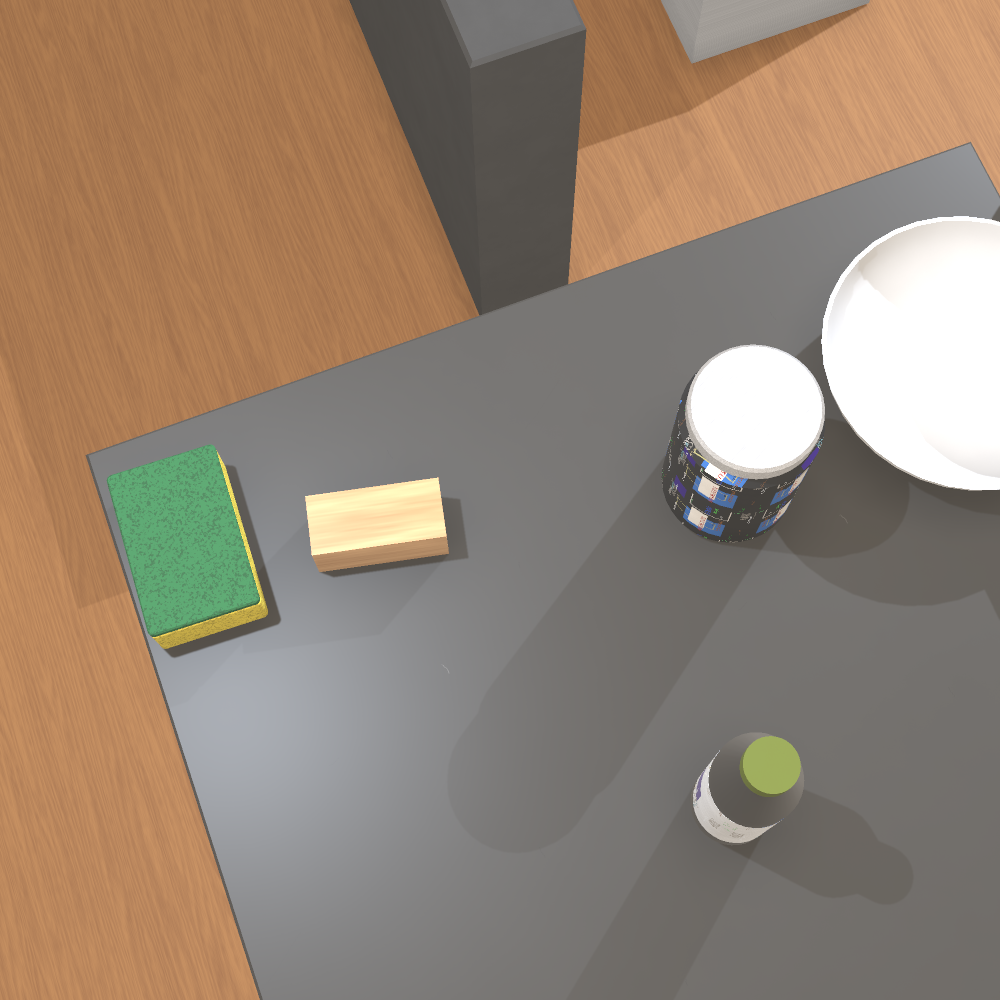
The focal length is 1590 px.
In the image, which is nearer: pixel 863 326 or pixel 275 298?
pixel 863 326

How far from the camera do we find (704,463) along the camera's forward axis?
921 mm

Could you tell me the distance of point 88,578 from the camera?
1891mm

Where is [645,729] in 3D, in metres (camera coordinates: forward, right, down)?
(0.994, 0.091, 0.144)

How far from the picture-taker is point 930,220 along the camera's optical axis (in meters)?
1.048

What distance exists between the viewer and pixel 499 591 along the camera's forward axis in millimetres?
1023

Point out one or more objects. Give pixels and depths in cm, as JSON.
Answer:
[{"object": "block", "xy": [376, 525], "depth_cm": 99.5}, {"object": "bottle", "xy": [747, 788], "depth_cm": 84.2}]

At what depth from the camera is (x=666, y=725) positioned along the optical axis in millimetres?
995

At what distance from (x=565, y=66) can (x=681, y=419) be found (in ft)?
2.231

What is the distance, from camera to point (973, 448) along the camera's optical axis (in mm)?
1043

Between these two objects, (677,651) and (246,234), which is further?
(246,234)

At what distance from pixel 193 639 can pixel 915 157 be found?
4.523 ft

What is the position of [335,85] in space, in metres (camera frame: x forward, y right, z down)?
(2.093, -0.217, -0.546)

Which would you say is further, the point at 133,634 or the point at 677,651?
the point at 133,634

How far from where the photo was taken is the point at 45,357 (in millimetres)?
1979

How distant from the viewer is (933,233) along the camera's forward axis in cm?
105.6

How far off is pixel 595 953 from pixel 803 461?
319 millimetres

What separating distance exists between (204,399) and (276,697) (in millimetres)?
1013
